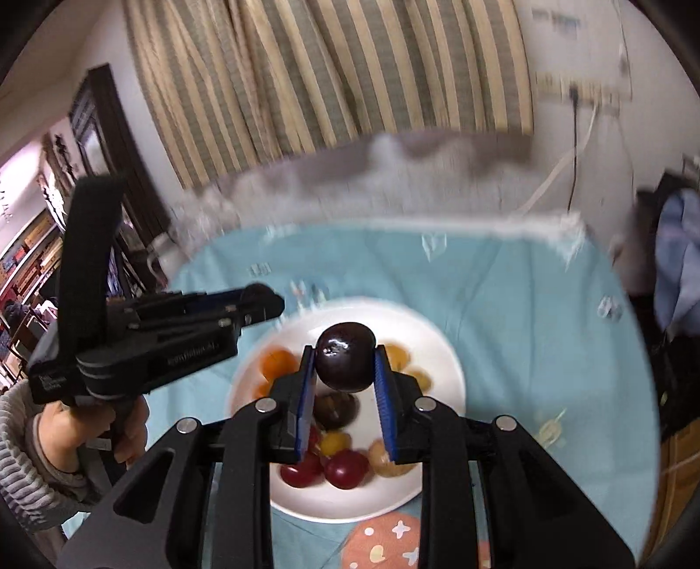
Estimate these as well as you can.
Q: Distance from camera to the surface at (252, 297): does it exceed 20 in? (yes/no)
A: No.
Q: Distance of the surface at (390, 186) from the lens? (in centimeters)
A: That's 92.4 cm.
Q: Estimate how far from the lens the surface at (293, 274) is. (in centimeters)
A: 46.2 cm or so.
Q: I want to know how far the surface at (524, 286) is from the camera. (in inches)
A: About 12.0 in.
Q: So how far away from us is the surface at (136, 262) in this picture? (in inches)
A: About 57.8 in from the camera.
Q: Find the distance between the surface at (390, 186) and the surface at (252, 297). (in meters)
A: 0.850 m
